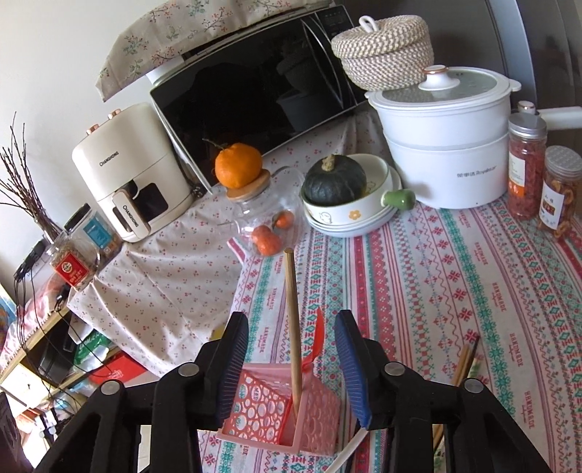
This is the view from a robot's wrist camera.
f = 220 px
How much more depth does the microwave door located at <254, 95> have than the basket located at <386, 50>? 18.7 cm
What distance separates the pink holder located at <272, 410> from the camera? 25.1 cm
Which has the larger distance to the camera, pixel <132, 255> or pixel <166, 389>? pixel <132, 255>
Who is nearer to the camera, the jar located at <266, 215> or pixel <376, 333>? pixel <376, 333>
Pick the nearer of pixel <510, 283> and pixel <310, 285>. pixel <510, 283>
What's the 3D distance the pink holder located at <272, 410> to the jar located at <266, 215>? 33.0 cm
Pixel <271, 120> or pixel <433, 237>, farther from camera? pixel <271, 120>
